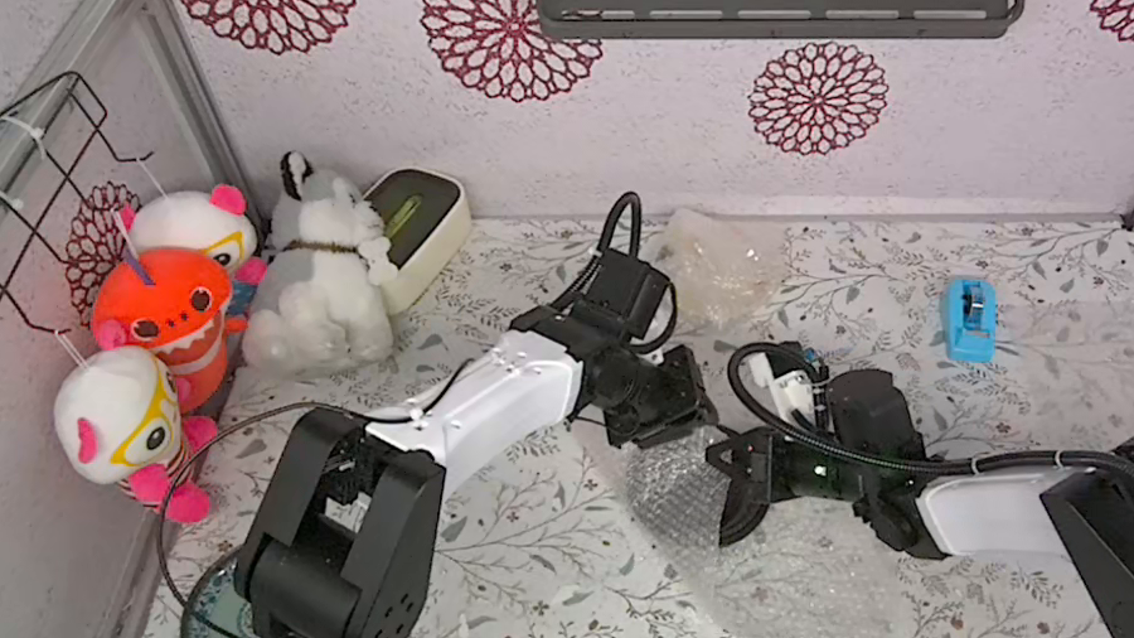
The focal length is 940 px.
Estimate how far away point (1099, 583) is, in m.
0.542
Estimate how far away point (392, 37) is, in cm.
107.4
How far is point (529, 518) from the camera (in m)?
0.975
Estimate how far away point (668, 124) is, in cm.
117.7
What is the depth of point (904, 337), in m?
1.128
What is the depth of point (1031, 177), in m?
1.245
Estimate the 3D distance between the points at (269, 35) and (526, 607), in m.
0.695
